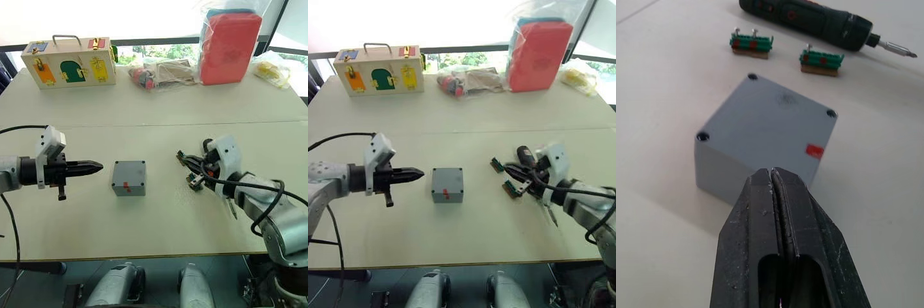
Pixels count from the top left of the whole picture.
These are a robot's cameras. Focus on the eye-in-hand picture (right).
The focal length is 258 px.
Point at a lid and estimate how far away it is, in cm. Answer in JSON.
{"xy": [781, 118], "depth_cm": 16.9}
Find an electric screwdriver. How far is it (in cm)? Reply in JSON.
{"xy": [811, 23], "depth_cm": 31.2}
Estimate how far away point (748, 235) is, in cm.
6.2
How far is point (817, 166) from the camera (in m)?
0.151
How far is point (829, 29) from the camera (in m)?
0.309
